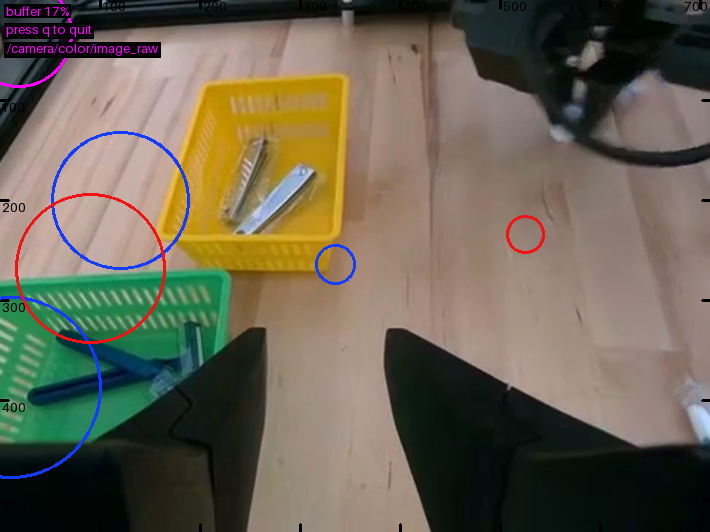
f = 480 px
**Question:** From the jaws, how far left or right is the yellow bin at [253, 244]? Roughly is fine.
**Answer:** Left 3 centimetres.

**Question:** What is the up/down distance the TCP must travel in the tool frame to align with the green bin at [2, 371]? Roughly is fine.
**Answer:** Down 10 centimetres.

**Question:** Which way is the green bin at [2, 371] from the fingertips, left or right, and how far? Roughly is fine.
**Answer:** Left 18 centimetres.

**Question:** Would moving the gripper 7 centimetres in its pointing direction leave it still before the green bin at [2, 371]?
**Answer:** Yes.

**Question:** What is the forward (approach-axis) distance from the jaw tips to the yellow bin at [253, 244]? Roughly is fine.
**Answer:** 18 centimetres.

